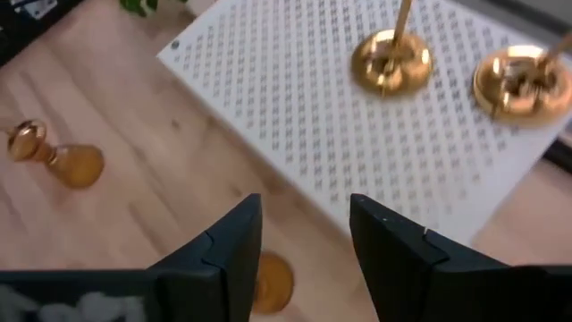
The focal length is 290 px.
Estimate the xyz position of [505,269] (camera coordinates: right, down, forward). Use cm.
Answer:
(3.4, 1.7, 4.5)

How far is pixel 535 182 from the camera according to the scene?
326mm

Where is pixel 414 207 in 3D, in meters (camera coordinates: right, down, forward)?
(0.094, 0.035, 0.211)

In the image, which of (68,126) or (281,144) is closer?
(281,144)

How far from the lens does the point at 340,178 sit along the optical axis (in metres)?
0.227

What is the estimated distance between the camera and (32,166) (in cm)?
45.8

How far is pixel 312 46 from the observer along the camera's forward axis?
0.272 meters

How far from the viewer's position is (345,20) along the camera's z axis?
0.903 feet

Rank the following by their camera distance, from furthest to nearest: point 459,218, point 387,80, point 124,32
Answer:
point 124,32 > point 387,80 > point 459,218

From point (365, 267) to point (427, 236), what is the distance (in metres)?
0.027

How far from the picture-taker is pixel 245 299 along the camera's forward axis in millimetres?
78

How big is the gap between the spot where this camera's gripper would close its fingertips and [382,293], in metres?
0.037

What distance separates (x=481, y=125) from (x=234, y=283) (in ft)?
0.757

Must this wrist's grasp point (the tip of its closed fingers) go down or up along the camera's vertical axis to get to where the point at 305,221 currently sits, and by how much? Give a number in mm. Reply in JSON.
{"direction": "down", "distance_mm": 57}

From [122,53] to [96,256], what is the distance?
337 millimetres

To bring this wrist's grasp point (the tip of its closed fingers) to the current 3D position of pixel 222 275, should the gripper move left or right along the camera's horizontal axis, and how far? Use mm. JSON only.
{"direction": "left", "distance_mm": 23}

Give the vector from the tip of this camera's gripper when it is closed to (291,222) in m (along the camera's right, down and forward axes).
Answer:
(-0.002, 0.058, 0.253)

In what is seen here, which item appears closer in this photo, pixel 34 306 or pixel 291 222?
pixel 34 306

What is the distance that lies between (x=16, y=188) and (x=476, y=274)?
604 millimetres

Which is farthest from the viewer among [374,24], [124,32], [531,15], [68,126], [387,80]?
[124,32]

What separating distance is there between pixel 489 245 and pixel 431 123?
0.599 feet

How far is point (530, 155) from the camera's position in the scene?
20.8cm

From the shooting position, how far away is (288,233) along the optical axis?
35.8cm

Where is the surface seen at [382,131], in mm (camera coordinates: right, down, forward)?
(79, -23, 234)

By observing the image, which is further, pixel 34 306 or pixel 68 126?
pixel 68 126

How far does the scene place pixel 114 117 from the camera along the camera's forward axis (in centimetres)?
46.2

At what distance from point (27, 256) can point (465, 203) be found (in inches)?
21.38
